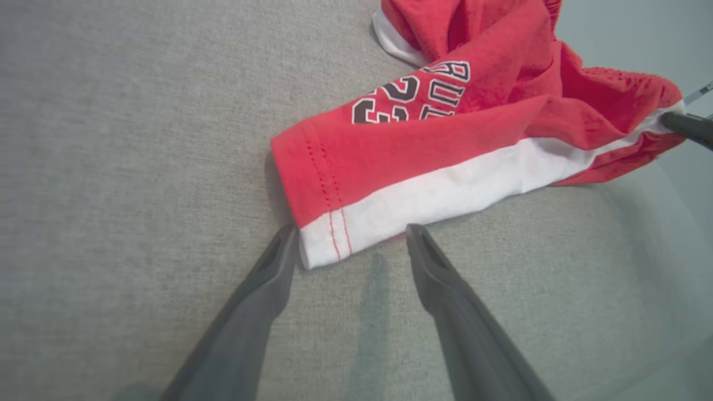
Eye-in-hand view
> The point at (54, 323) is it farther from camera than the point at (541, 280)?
No.
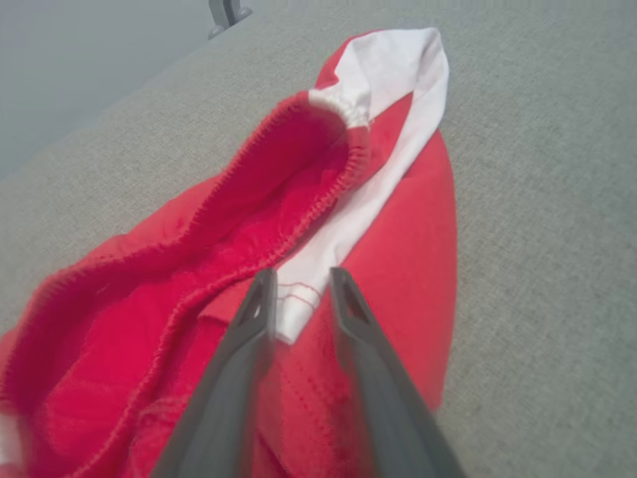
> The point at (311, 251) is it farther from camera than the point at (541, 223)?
No.
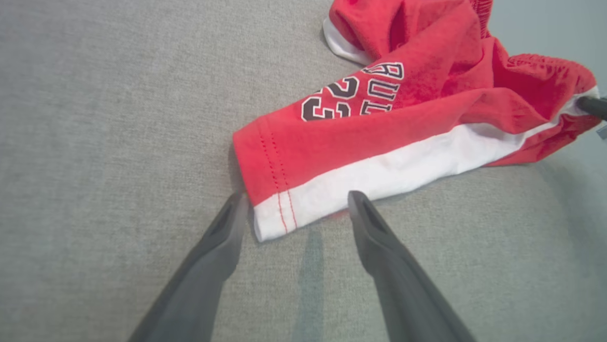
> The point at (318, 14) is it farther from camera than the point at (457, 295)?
Yes.
